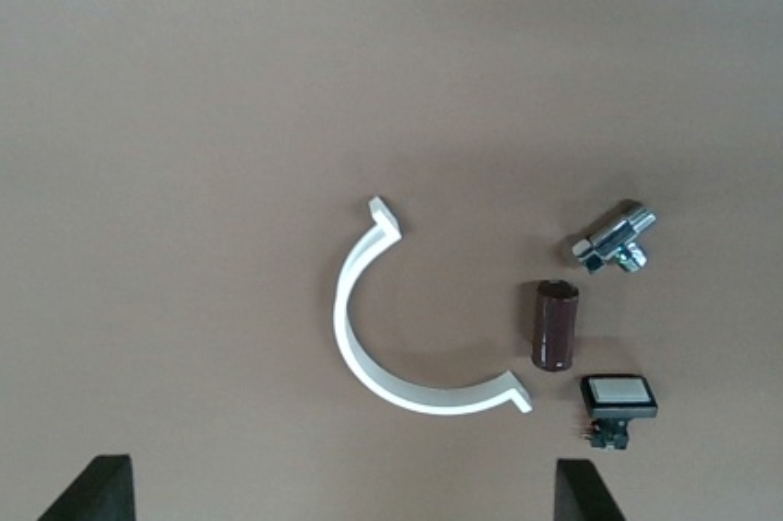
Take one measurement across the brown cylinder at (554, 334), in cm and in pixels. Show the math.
Actual span ≈ 6.6 cm
Edges: (552, 371), (557, 281)
Apparent span = √((557 - 552)² + (371 - 281)²) = 90 px
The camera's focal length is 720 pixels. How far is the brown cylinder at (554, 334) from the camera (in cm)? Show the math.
Distance = focal length × actual span / apparent span = 720 × 6.6 / 90 = 52.8 cm
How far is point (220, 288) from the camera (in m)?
0.521
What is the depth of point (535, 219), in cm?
50.2
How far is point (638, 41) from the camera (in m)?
0.455
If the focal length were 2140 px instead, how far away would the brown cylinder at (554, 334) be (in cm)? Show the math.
Distance = focal length × actual span / apparent span = 2140 × 6.6 / 90 = 156.9 cm
